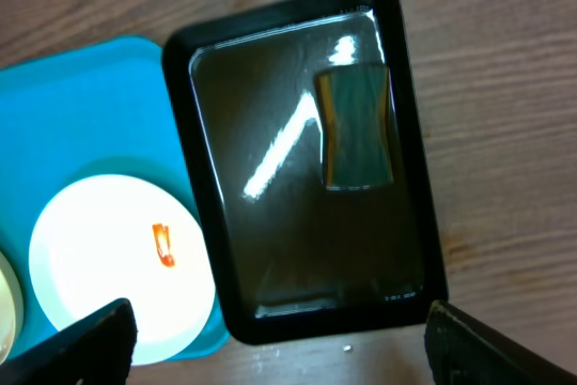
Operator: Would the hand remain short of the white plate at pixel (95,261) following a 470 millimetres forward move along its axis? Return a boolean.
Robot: False
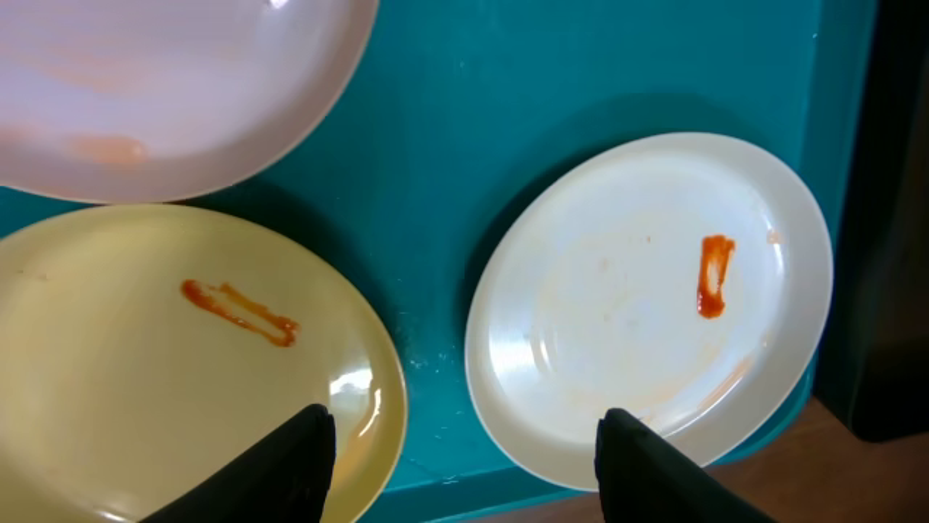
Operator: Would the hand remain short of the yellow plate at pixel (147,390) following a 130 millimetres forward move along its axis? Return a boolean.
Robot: False
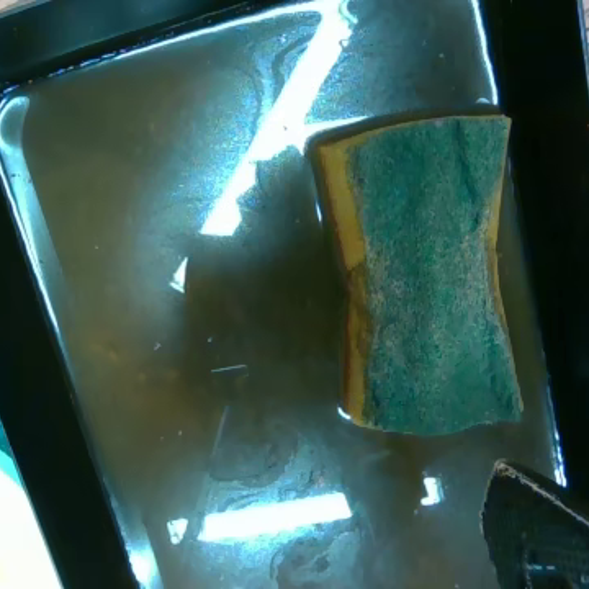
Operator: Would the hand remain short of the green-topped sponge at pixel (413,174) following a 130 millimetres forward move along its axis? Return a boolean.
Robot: False
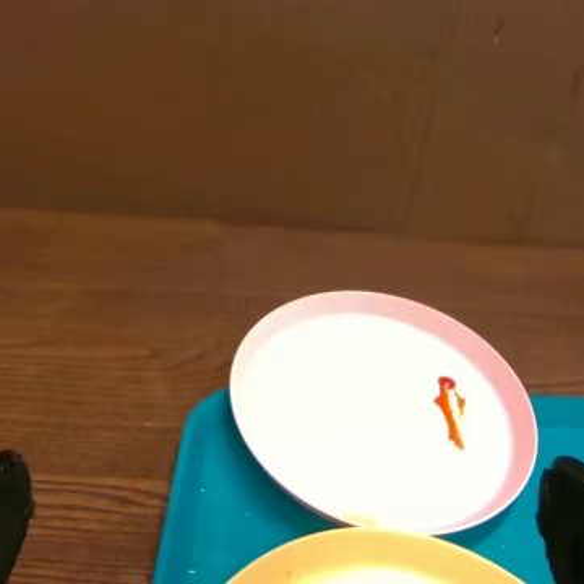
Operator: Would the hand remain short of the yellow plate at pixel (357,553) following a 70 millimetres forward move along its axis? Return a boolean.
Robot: True
